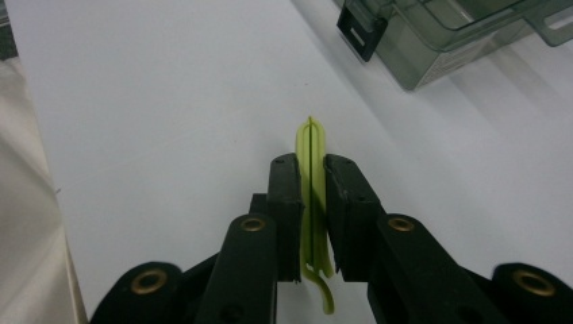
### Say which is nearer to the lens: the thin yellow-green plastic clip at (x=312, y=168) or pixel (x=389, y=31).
the thin yellow-green plastic clip at (x=312, y=168)

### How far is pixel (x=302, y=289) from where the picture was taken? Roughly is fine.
around 0.10 m

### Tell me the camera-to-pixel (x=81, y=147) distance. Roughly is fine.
around 0.13 m

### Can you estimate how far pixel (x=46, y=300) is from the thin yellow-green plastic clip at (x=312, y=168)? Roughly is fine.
around 0.16 m

